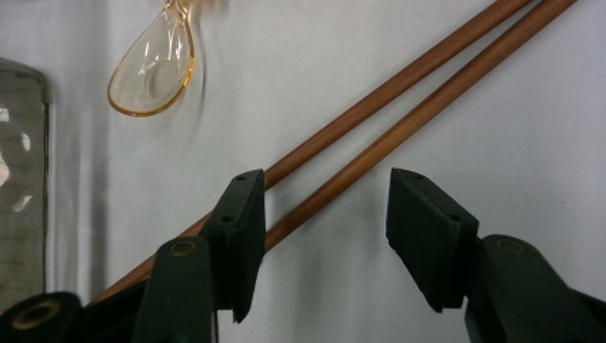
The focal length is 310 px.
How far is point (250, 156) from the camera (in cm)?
12.1
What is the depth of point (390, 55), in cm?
11.5
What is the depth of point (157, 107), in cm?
12.5
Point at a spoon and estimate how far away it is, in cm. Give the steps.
Pixel: (152, 73)
Edge pixels: (123, 113), (188, 26)
Apparent size = √((188 - 123)² + (113 - 26)²) = 109 px
True size ≈ 4.4 cm
Depth = focal length · true size / apparent size = 310 · 4.4 / 109 = 12.5 cm
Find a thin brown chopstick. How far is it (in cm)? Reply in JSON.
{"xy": [482, 20], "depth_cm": 10.8}
